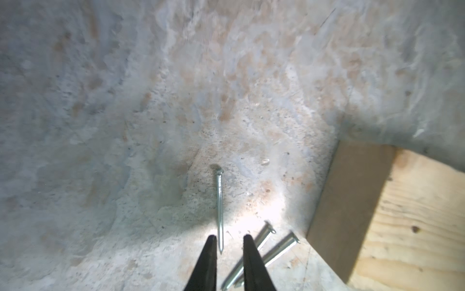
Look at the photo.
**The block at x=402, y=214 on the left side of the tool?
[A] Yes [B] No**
B

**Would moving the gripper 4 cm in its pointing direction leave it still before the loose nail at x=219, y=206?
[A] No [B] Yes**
A

